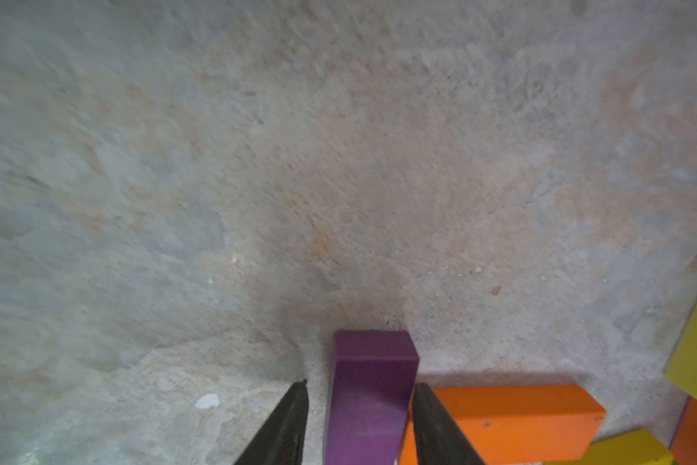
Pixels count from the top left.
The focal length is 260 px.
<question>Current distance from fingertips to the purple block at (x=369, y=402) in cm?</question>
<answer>1.1 cm.</answer>
